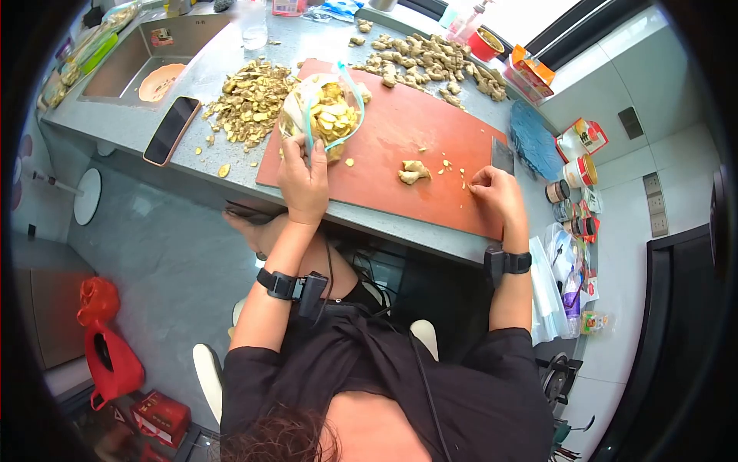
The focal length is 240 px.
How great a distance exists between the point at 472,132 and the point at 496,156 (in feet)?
0.279

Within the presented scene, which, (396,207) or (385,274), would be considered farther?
(385,274)

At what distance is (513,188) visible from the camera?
0.358m

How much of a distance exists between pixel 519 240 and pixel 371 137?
1.029ft

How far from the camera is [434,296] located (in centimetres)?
105.9

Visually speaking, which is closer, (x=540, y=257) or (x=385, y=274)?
(x=540, y=257)

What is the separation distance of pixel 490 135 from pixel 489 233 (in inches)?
10.08

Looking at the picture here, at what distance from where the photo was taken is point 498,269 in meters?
0.344

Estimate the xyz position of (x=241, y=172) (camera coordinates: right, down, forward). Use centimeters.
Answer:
(-21.3, -8.7, 34.2)

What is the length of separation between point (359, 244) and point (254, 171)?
85.9 cm

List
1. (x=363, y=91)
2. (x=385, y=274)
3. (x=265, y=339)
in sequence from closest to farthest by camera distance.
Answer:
(x=265, y=339) < (x=363, y=91) < (x=385, y=274)

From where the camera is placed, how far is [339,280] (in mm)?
525

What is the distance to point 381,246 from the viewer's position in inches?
45.37

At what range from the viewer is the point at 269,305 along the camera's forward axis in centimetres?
29.4

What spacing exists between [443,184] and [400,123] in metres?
0.147

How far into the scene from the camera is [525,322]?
326mm

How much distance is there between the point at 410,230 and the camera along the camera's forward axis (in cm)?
40.9

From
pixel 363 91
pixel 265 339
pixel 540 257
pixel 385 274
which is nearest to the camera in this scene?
pixel 265 339

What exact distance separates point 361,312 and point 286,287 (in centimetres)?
22.6

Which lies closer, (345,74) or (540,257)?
(345,74)

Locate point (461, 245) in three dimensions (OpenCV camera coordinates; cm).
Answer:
(17.9, 3.9, 43.5)

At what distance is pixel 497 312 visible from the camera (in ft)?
1.179

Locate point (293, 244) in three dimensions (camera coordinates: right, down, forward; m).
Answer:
(-0.106, 0.025, 0.315)
